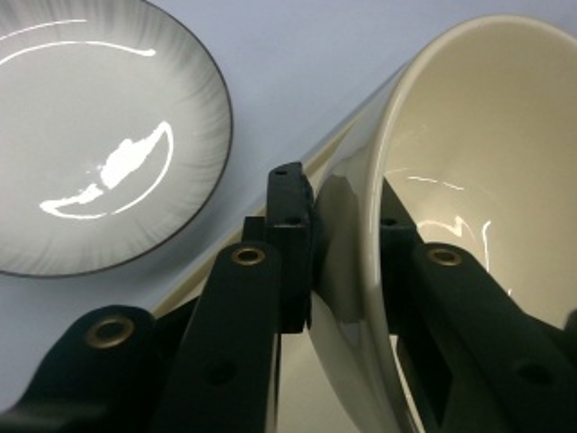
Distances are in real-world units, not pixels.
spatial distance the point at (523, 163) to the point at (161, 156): 0.198 metres
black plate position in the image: Can't see any black plate
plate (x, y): (56, 136)
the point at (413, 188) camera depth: 0.169 metres
